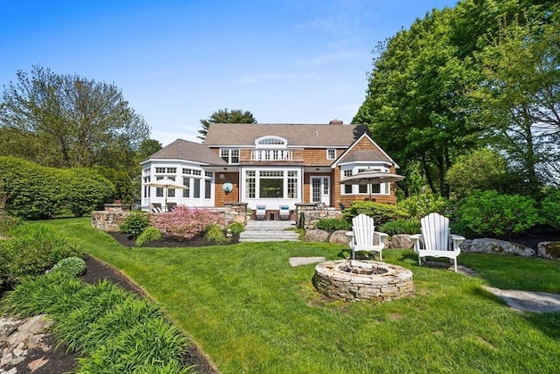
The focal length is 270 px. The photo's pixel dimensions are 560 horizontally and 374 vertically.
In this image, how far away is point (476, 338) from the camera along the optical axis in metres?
3.15

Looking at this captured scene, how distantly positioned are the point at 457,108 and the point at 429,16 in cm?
1271

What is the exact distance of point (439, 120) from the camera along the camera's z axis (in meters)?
15.6

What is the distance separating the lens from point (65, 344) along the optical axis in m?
3.45

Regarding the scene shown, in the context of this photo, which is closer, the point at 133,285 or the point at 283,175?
the point at 133,285

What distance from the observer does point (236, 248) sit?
8250mm

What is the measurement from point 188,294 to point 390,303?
3.50m

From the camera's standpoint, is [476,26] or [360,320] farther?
[476,26]

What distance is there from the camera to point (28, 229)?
308 inches

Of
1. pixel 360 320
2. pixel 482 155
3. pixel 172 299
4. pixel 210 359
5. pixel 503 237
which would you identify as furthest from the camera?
pixel 482 155

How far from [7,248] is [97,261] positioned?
5.62 feet

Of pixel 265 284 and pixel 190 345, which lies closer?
pixel 190 345

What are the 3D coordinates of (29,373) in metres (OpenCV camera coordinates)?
(-2.94, 2.19, 3.13)

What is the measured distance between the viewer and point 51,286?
181 inches

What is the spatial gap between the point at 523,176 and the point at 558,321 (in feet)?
26.6

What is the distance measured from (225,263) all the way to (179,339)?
140 inches

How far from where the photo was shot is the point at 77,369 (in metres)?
2.90

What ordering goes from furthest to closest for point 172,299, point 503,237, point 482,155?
point 482,155
point 503,237
point 172,299

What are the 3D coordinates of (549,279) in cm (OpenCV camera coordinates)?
(503, 173, 496)

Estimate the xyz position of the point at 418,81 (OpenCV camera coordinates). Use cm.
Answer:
(909, -689, 1747)

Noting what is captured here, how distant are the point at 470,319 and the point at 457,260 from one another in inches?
140

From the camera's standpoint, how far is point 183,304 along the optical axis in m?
4.53

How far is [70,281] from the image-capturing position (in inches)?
183
